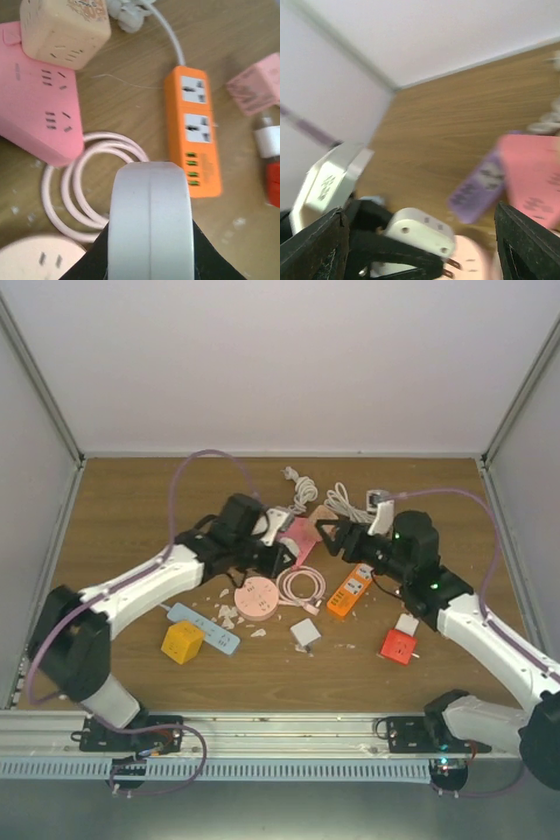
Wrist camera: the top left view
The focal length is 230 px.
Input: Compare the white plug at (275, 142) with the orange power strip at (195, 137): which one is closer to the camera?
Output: The orange power strip
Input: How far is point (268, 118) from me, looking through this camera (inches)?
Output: Around 13.8 in
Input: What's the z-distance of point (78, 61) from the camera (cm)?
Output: Around 21.5 cm
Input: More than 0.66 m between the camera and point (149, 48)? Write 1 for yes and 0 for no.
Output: 0
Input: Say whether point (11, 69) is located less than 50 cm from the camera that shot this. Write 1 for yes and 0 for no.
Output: 1
